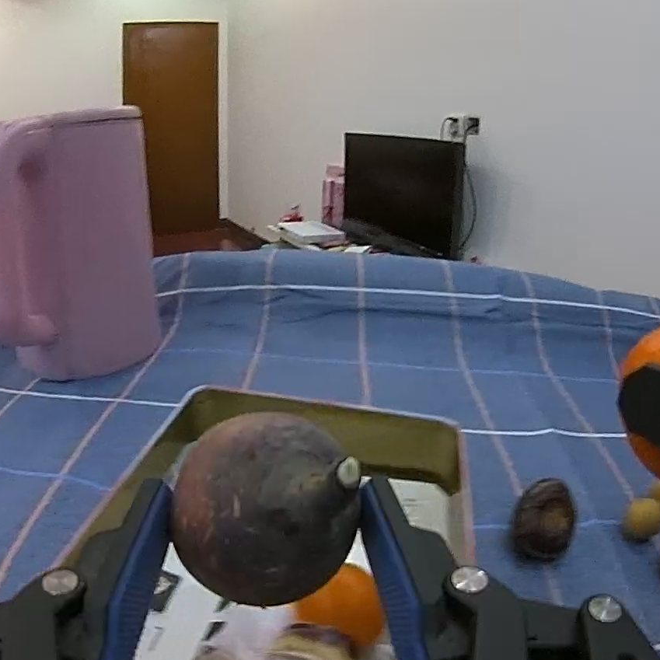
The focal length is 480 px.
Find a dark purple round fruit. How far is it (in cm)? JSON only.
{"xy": [263, 507], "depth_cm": 9.7}
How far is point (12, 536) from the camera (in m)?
0.215
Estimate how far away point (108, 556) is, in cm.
8.5
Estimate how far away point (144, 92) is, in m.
3.612
